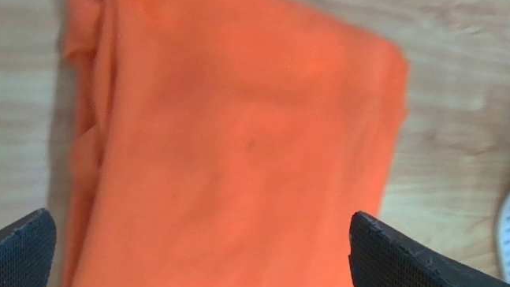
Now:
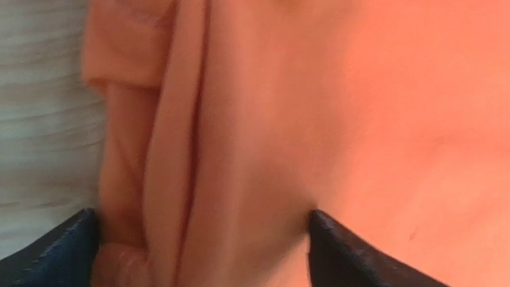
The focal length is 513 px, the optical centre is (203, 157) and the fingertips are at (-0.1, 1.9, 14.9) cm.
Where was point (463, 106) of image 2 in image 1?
[260, 75]
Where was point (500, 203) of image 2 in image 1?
[302, 135]
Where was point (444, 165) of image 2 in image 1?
[257, 107]
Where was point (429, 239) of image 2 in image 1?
[260, 151]
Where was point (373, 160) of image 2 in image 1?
[213, 98]
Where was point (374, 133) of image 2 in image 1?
[210, 84]
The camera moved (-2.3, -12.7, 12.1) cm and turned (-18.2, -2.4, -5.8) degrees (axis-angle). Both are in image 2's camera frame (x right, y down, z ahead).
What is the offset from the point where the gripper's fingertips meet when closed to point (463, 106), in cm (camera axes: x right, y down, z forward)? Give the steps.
In image 1: (260, 75)
Lens distortion: small
Without the rotation = (260, 75) rotated by (18.2, 2.4, 5.8) degrees = (307, -100)
Disparity in y = -100 - 106 = -206 px
Pixels from centre = -100 - 157 = -257 px
Depth = (focal length * move down - pixels from centre * move ahead) / disparity = (513 * (-12.7) - (-257) * 12.1) / (-206) = (-6515.1 - (-3109.7)) / (-206) = -3405.4 / (-206) = 16.5 cm
Right of the camera = (x - centre x) * depth / focal length = (463 - 203) * 16.5 / 513 = 8.4 cm
Down from the camera = (y - centre y) * depth / focal length = (106 - 157) * 16.5 / 513 = -1.6 cm
From the fingertips = (right, down, depth) - fingertips = (8.4, -1.6, 16.5) - (-0.1, 1.9, 14.9) = (8.5, -3.5, 1.6) cm
Between the fingers? no
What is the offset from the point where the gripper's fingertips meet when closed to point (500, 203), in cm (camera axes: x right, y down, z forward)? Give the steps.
In image 1: (302, 135)
Lens distortion: small
Without the rotation = (302, 135) rotated by (18.2, 2.4, 5.8) degrees = (342, -25)
Disparity in y = -25 - 203 = -228 px
Pixels from centre = -25 - 157 = -182 px
Depth = (focal length * move down - pixels from centre * move ahead) / disparity = (513 * (-12.7) - (-182) * 12.1) / (-228) = (-6515.1 - (-2202.2)) / (-228) = -4312.9 / (-228) = 18.9 cm
Right of the camera = (x - centre x) * depth / focal length = (500 - 203) * 18.9 / 513 = 10.9 cm
Down from the camera = (y - centre y) * depth / focal length = (203 - 157) * 18.9 / 513 = 1.7 cm
From the fingertips = (right, down, depth) - fingertips = (10.9, 1.7, 18.9) - (-0.1, 1.9, 14.9) = (11.0, -0.2, 4.0) cm
Between the fingers? no
